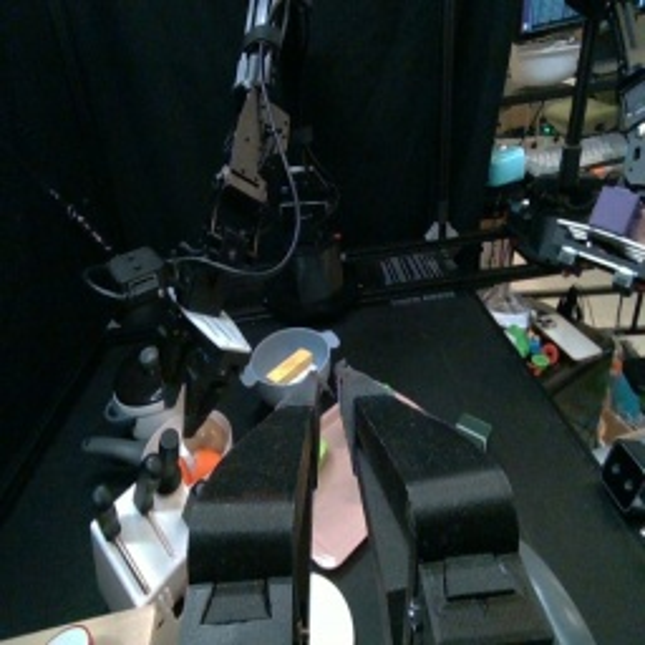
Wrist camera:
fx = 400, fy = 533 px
From where the picture was taken, the spot at column 190, row 283 is about 40.6 centimetres away.
The segment joining the spot at column 190, row 283 and the spot at column 190, row 285 has a length of 0.2 centimetres.
Seen from the camera, the spot at column 190, row 285 lies at a depth of 40.6 centimetres.
